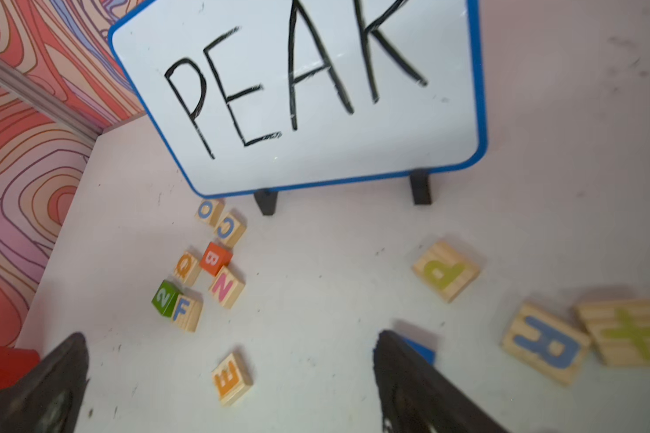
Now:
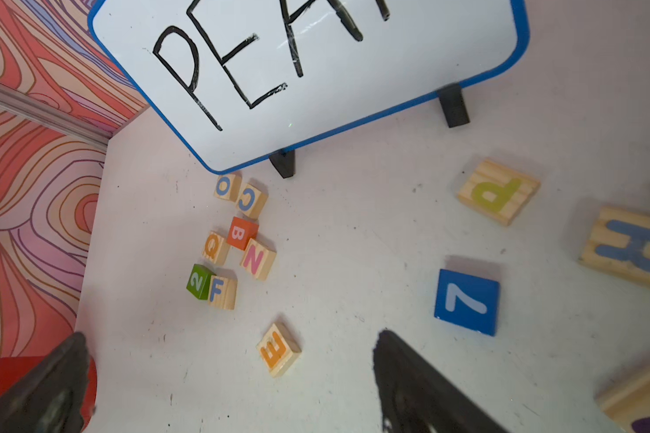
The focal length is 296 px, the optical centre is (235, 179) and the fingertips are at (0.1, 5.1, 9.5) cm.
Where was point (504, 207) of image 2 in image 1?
[448, 286]
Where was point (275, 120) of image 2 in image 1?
[265, 162]
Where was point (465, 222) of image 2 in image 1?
[415, 292]
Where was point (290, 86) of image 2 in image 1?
[284, 136]
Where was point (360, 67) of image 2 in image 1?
[347, 135]
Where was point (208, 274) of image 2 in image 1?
[175, 292]
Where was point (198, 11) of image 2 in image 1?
[214, 52]
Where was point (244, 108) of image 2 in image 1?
[239, 144]
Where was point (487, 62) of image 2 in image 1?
[452, 157]
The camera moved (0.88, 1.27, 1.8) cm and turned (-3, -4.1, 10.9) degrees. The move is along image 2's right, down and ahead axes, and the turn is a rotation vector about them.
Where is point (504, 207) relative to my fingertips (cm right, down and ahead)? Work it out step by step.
Match in image 1: (448, 286)
Lens distortion: small, but non-square pixels can throw off triangulation
Depth by eye ≈ 18.5 cm
Right of the camera ≈ 16.9 cm
Down from the camera ≈ 1.6 cm
From the fingertips = (right, down, depth) - fingertips = (16.9, 1.6, 18.5) - (0.1, 5.1, 9.5) = (16.8, -3.5, 9.0) cm
Between the fingers? no
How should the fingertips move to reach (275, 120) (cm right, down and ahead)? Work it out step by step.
Match in image 1: (265, 162)
Lens distortion: small, but non-square pixels can throw off triangulation
Depth by eye ≈ 29.2 cm
Right of the camera ≈ 4.0 cm
Down from the camera ≈ -5.4 cm
From the fingertips = (right, down, depth) - fingertips = (4.0, -5.4, 29.2) - (0.1, 5.1, 9.5) = (3.9, -10.5, 19.7) cm
Between the fingers? no
